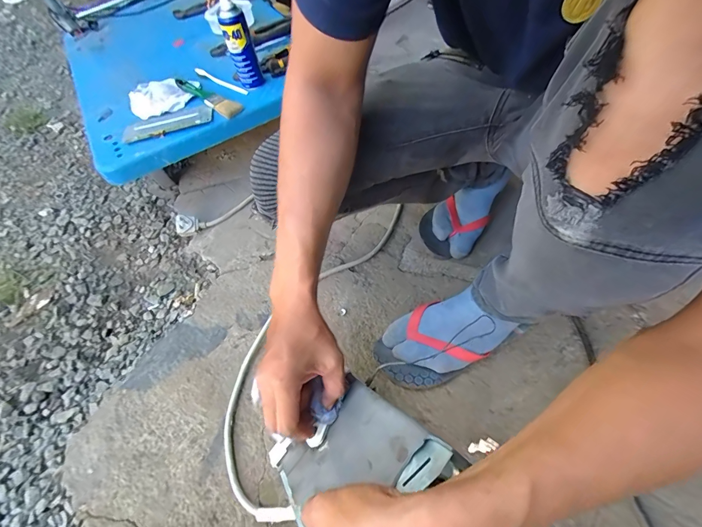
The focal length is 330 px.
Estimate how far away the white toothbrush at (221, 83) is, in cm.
75.7
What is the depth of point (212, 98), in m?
0.707
